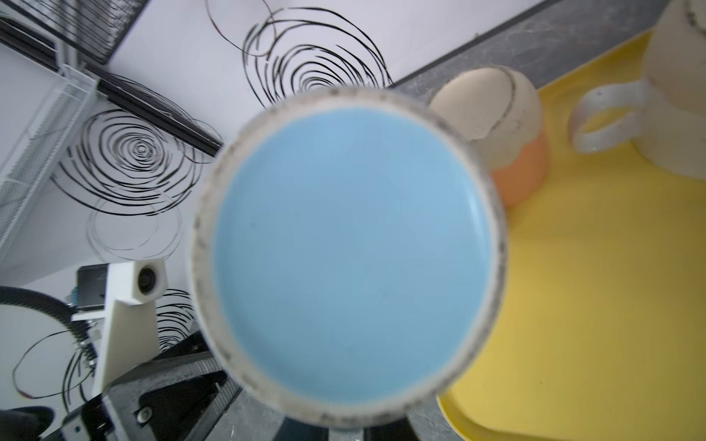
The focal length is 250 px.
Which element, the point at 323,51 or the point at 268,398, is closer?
the point at 268,398

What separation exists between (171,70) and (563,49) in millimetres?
714

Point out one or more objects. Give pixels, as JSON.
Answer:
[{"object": "cream mug", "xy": [668, 96]}]

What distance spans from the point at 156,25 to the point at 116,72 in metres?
0.253

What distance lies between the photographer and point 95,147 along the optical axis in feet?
1.939

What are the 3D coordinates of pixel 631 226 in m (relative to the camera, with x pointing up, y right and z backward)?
(-0.005, 0.202, -0.173)

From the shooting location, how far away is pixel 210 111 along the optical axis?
67.1 cm

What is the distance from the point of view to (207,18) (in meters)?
0.431

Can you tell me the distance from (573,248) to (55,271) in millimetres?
873

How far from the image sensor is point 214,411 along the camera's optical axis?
15.2 cm

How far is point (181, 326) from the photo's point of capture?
2.242ft

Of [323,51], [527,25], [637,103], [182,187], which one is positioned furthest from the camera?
[182,187]

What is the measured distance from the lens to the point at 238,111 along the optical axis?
641 millimetres

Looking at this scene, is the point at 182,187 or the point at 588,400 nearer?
the point at 588,400

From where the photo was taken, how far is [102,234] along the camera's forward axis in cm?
58.7

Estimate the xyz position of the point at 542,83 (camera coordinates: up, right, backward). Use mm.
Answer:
(130, 203, -252)

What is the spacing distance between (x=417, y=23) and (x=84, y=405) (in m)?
0.503

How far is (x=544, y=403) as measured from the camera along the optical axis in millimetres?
172
